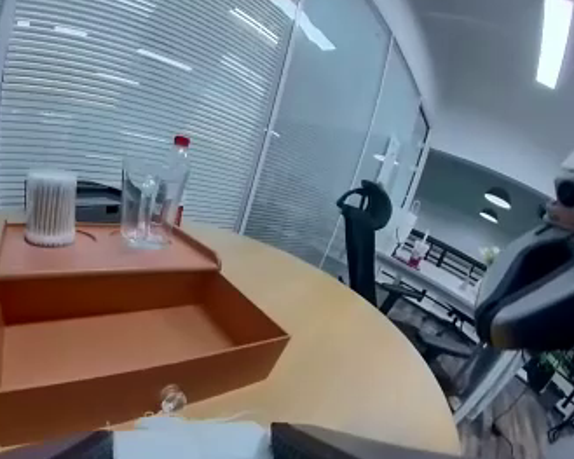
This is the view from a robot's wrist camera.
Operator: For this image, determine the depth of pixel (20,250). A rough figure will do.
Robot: About 16 cm.
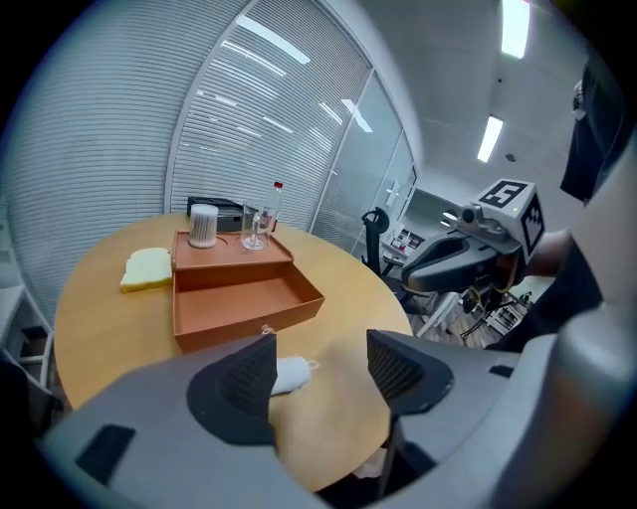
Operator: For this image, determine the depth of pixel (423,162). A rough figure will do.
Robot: About 282 cm.
